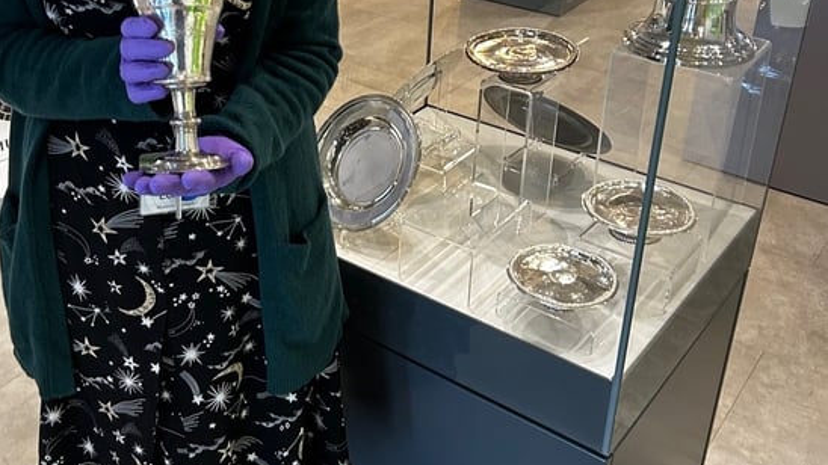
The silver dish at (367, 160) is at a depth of 222 cm.
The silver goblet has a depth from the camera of 166 cm.
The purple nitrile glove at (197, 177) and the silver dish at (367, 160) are 63 cm apart.
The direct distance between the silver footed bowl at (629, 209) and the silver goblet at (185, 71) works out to 76 cm.
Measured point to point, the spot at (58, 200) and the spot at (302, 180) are 30 cm apart.
